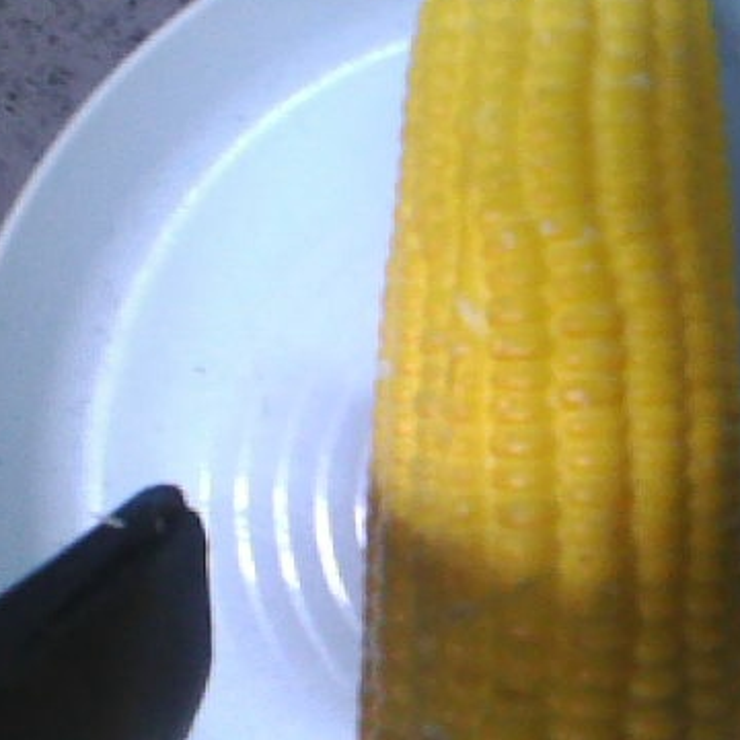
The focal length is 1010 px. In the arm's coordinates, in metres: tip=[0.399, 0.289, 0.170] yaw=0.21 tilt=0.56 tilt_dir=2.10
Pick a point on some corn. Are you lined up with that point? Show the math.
Corn: at (556, 617)
Going straight down, the gripper lands at: (537, 552)
Gap right in the picture ≈ 0.003 m
Gap up in the picture ≈ -0.006 m
Picture right, in the arm's axes = (cos(yaw), sin(yaw)) = (cos(0.21), sin(0.21)) = (0.978, 0.208)
Picture up, in the arm's axes = (-sin(yaw), cos(yaw)) = (-0.208, 0.978)
Move = gap right × picture right + gap up × picture up = 0.003 × (0.978, 0.208) + (-0.006) × (-0.208, 0.978) = (0.004, -0.005) m
Target = tip + move = (0.399, 0.289) + (0.004, -0.005) = (0.403, 0.284) m
Distance to move = √(0.004² + (-0.005)²) = 0.006 m
Lined up (within 0.02 m)? 0.006 < 0.02, so yes
